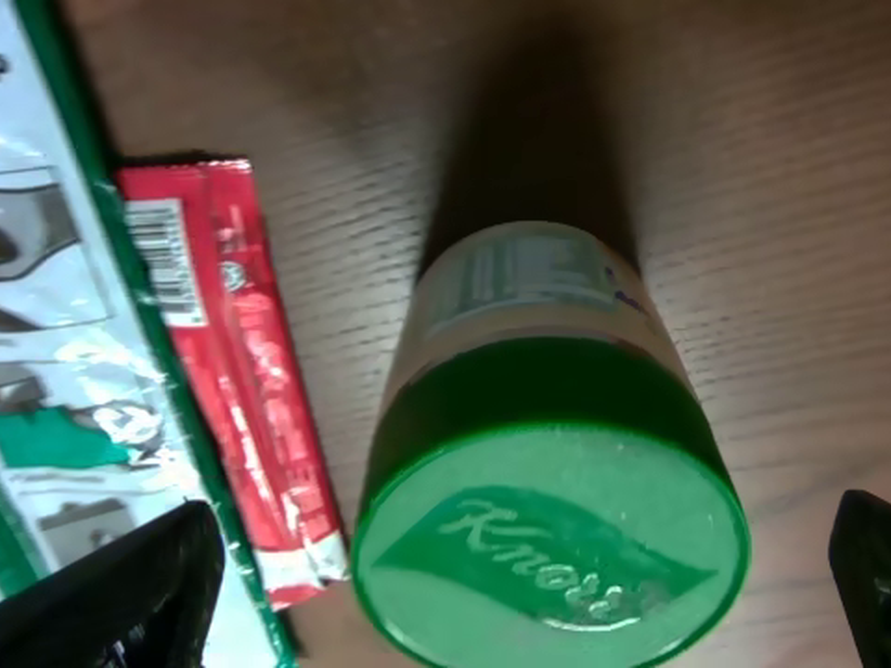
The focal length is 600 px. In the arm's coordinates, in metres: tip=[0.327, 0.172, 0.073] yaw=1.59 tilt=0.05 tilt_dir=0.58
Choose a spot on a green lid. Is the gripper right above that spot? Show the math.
Green lid: at (550, 546)
Spot straight below the gripper: (514, 552)
Gap right in the picture ≈ 0.006 m
Gap up in the picture ≈ 0.003 m
Picture right, in the arm's axes = (cos(yaw), sin(yaw)) = (cos(1.59), sin(1.59)) = (-0.019, 1.000)
Picture up, in the arm's axes = (-sin(yaw), cos(yaw)) = (-1.000, -0.019)
Move = gap right × picture right + gap up × picture up = 0.006 × (-0.019, 1.000) + 0.003 × (-1.000, -0.019) = (-0.003, 0.006) m
New position = tip + move = (0.327, 0.172) + (-0.003, 0.006) = (0.324, 0.178) m
Length of the move = √((-0.003)² + 0.006²) = 0.007 m
Lined up (within 0.02 m)? 0.007 < 0.02, so yes
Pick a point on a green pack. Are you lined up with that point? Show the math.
Green pack: at (21, 279)
Spot straight below the gripper: (514, 552)
Gap right in the picture ≈ -0.119 m
Gap up in the picture ≈ 0.019 m
Picture right, in the arm's axes = (cos(yaw), sin(yaw)) = (cos(1.59), sin(1.59)) = (-0.019, 1.000)
Picture up, in the arm's axes = (-sin(yaw), cos(yaw)) = (-1.000, -0.019)
Move = gap right × picture right + gap up × picture up = -0.119 × (-0.019, 1.000) + 0.019 × (-1.000, -0.019) = (-0.017, -0.119) m
New position = tip + move = (0.327, 0.172) + (-0.017, -0.119) = (0.310, 0.053) m
Length of the move = √((-0.017)² + (-0.119)²) = 0.120 m
Lined up (within 0.02 m)? 0.120 ≥ 0.02, so no
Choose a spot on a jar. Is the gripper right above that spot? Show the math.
Jar: at (531, 295)
Spot straight below the gripper: (514, 552)
Gap right in the picture ≈ 0.004 m
Gap up in the picture ≈ 0.029 m
Picture right, in the arm's axes = (cos(yaw), sin(yaw)) = (cos(1.59), sin(1.59)) = (-0.019, 1.000)
Picture up, in the arm's axes = (-sin(yaw), cos(yaw)) = (-1.000, -0.019)
Move = gap right × picture right + gap up × picture up = 0.004 × (-0.019, 1.000) + 0.029 × (-1.000, -0.019) = (-0.029, 0.003) m
New position = tip + move = (0.327, 0.172) + (-0.029, 0.003) = (0.298, 0.175) m
Length of the move = √((-0.029)² + 0.003²) = 0.029 m
Lined up (within 0.02 m)? 0.029 ≥ 0.02, so no
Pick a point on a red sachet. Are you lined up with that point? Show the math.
Red sachet: at (255, 353)
Spot straight below the gripper: (514, 552)
Gap right in the picture ≈ -0.070 m
Gap up in the picture ≈ -0.007 m, after correcting for the viewing angle (in raw pixels, the point is above the landing spot)
Picture right, in the arm's axes = (cos(yaw), sin(yaw)) = (cos(1.59), sin(1.59)) = (-0.019, 1.000)
Picture up, in the arm's axes = (-sin(yaw), cos(yaw)) = (-1.000, -0.019)
Move = gap right × picture right + gap up × picture up = -0.070 × (-0.019, 1.000) + (-0.007) × (-1.000, -0.019) = (0.008, -0.070) m
New position = tip + move = (0.327, 0.172) + (0.008, -0.070) = (0.335, 0.102) m
Length of the move = √(0.008² + (-0.070)²) = 0.070 m
Lined up (within 0.02 m)? 0.070 ≥ 0.02, so no
